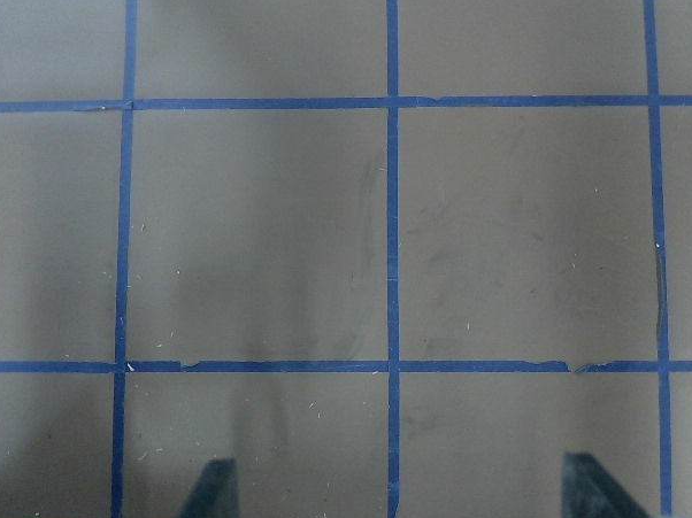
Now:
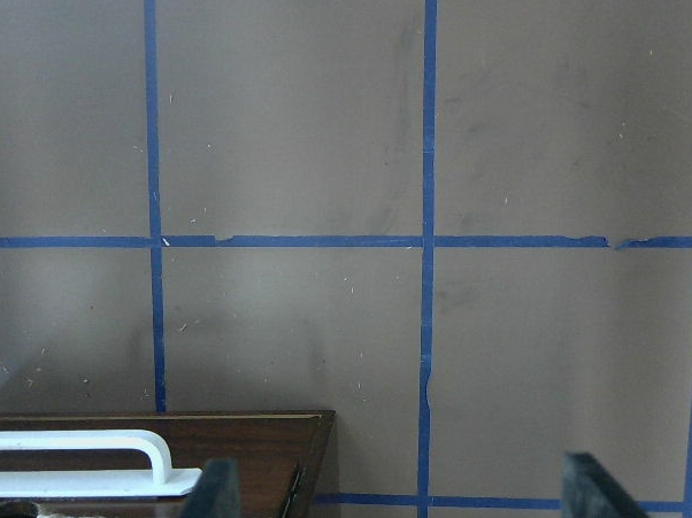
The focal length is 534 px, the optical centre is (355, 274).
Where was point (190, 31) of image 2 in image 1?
[164, 165]
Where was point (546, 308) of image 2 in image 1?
[512, 433]
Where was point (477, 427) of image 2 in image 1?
out of view
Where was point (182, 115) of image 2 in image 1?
[152, 243]
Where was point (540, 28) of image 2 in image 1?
[494, 167]
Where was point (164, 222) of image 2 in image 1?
[130, 347]
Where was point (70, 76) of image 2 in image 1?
[43, 204]
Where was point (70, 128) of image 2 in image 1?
[40, 253]
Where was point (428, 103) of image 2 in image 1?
[391, 234]
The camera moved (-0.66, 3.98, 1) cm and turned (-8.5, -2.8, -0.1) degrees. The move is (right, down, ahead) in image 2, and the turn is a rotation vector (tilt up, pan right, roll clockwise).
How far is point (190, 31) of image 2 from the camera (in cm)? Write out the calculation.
Same point in image 1: (164, 165)
Lens distortion: small
With the camera's turn undone = (164, 165) rotated by (8.5, 2.8, 0.1) degrees = (186, 81)
Disparity in y = 81 − 31 = 50 px
Pixels from centre = 81 − 274 = -193 px
Depth = (focal length × move down − pixels from centre × move ahead) / disparity = (534 × 3.98 − (-193) × 1) / 50 = (2125.32 − (-193)) / 50 = 2318.32 / 50 = 46.4 cm
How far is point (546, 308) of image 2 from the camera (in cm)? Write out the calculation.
Same point in image 1: (512, 433)
Lens distortion: small
With the camera's turn undone = (512, 433) rotated by (8.5, 2.8, 0.1) degrees = (535, 352)
Disparity in y = 352 − 308 = 44 px
Pixels from centre = 352 − 274 = 78 px
Depth = (focal length × move down − pixels from centre × move ahead) / disparity = (534 × 3.98 − 78 × 1) / 44 = (2125.32 − 78) / 44 = 2047.32 / 44 = 46.5 cm
